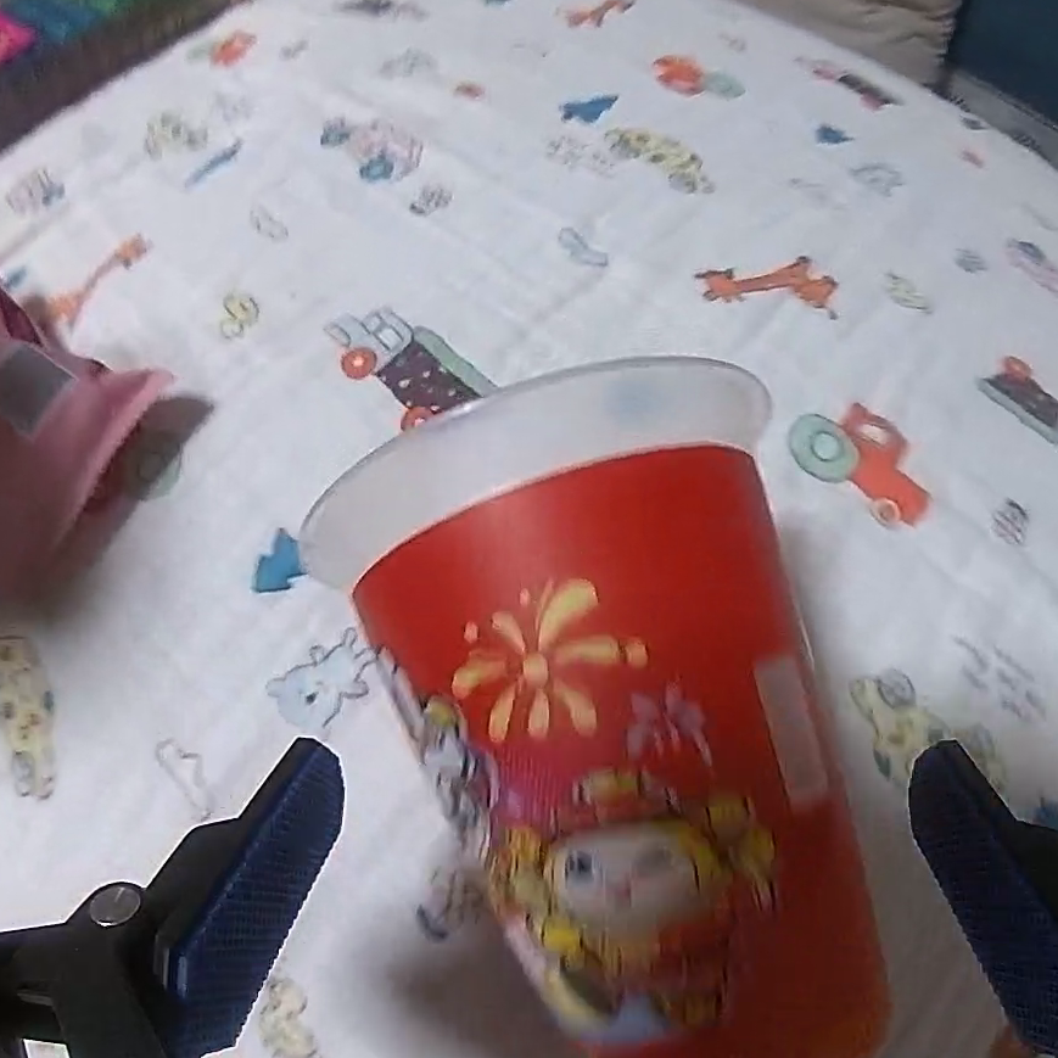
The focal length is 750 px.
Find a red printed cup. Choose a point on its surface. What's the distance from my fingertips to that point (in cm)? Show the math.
Where the fingertips would meet: at (631, 748), depth ~ 12.9 cm
Red printed cup: at (621, 755), depth ~ 9.6 cm
Ahead = object depth - fingertip depth = 9.6 - 12.9 = -3.3 cm
Right of the fingertips ~ -0.2 cm
Down from the fingertips ~ -0.8 cm
Straight-line distance = sqrt(ahead**2 + right**2 + down**2) = sqrt((-3.3)**2 + (-0.2)**2 + (-0.8)**2) = 3.4 cm
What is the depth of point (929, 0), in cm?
72.7
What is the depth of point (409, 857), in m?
0.148
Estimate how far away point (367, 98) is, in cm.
26.8
